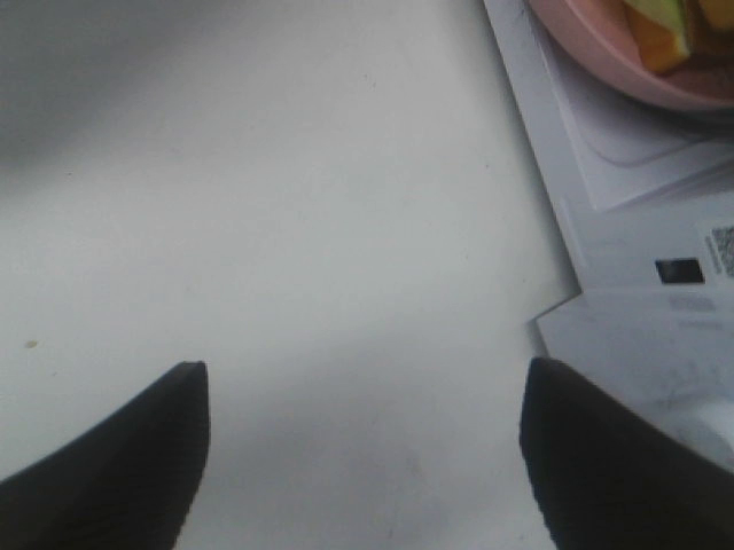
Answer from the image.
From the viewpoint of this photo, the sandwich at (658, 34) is two hundred eighty-six millimetres away.
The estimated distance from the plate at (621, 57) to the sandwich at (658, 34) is fifty-five millimetres.
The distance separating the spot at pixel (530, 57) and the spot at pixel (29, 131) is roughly two hundred thirty-two millimetres.
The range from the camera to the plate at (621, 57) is two hundred fifty-one millimetres.
